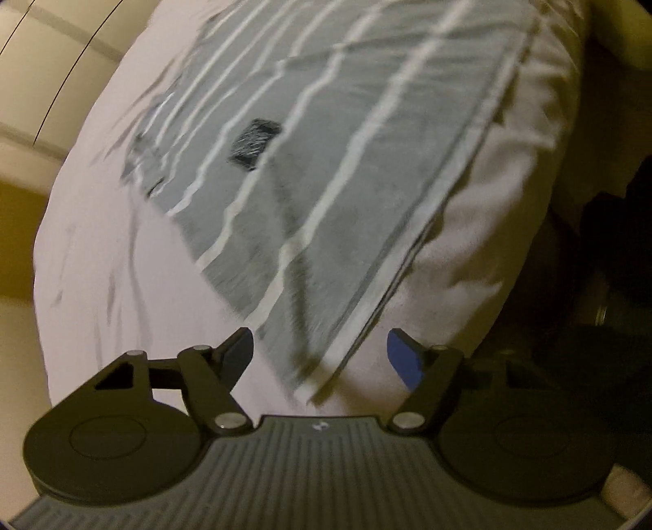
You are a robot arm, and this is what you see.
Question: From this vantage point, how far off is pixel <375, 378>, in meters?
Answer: 0.162 meters.

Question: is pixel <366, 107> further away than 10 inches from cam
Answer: No.

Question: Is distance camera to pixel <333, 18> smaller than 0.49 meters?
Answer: Yes.

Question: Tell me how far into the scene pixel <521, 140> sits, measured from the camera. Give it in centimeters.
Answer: 14.4 centimeters.

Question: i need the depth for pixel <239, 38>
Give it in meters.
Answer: 0.326 meters.

